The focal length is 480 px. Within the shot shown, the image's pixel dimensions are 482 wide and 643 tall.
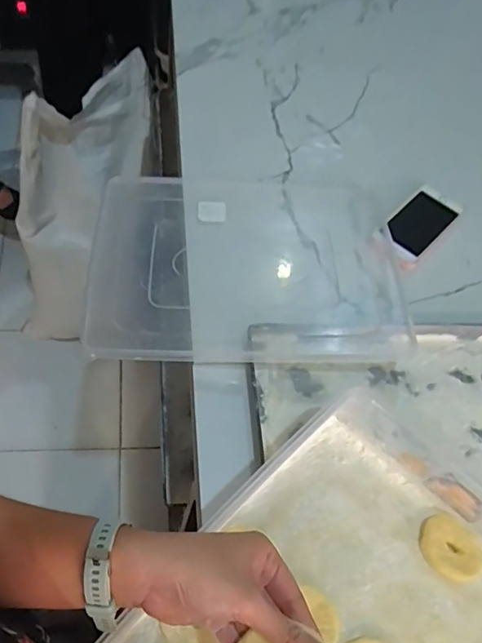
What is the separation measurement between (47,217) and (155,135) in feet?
1.21

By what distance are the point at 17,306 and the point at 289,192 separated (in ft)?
3.53

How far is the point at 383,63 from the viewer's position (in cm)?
85.4

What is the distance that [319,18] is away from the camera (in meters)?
0.91

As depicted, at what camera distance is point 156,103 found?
0.99 metres

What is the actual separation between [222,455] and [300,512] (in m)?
0.10

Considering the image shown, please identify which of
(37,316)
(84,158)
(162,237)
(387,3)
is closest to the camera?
(162,237)

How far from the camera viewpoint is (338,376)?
1.768 feet

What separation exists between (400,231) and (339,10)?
46.9 cm

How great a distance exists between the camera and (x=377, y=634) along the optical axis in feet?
1.22

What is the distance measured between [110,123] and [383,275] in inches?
30.30

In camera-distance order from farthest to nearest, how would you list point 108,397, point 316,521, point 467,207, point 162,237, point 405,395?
point 108,397 > point 467,207 > point 162,237 > point 405,395 > point 316,521

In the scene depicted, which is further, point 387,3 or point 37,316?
point 37,316

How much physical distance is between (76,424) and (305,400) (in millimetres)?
939

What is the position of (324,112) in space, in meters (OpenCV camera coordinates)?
(0.110, -0.285, 0.781)

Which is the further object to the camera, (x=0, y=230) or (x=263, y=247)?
(x=0, y=230)

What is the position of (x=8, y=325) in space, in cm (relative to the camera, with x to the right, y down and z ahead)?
(-71.7, 1.4, 141.2)

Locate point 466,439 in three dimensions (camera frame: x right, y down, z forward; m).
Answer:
(0.233, 0.128, 0.519)

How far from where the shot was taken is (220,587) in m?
0.25

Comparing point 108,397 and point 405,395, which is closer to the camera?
point 405,395

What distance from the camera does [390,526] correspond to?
1.418 feet

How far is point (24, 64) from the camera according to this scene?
6.098 feet

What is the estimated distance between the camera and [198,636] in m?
0.33
